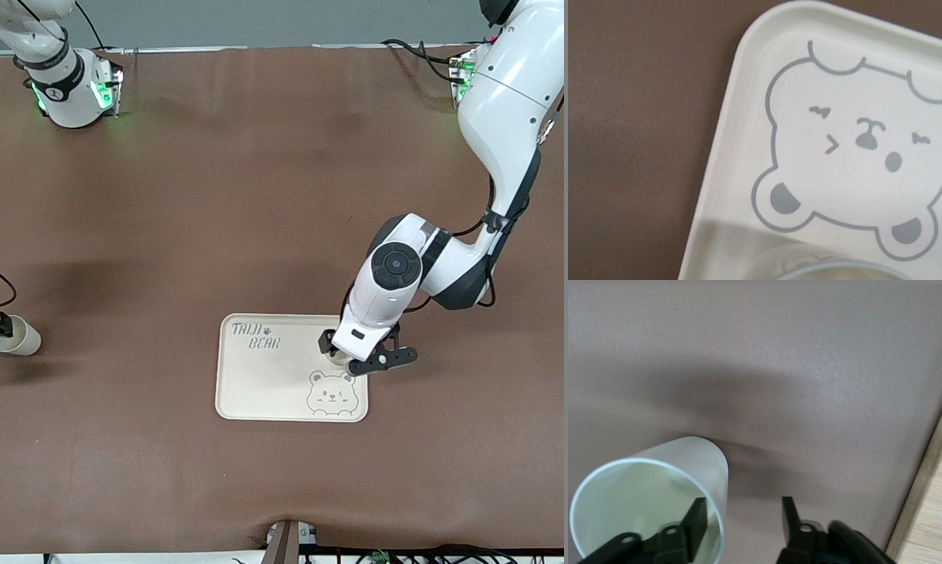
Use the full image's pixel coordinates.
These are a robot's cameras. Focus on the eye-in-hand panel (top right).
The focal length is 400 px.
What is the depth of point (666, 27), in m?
0.18
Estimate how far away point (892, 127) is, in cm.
19.2
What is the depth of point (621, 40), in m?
0.18
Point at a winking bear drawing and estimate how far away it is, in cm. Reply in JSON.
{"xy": [864, 158], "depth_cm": 19.2}
